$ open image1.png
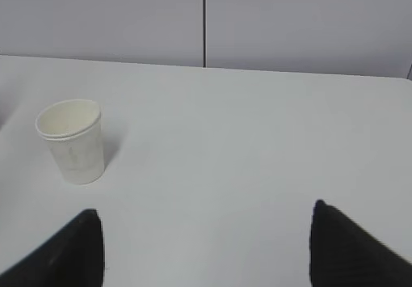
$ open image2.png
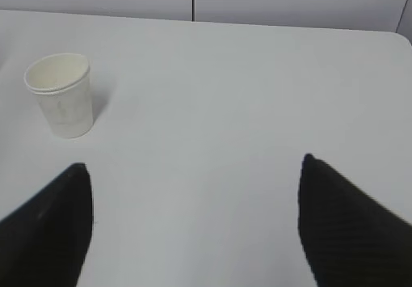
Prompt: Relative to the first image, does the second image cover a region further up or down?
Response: Down

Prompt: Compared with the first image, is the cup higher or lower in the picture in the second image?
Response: Higher

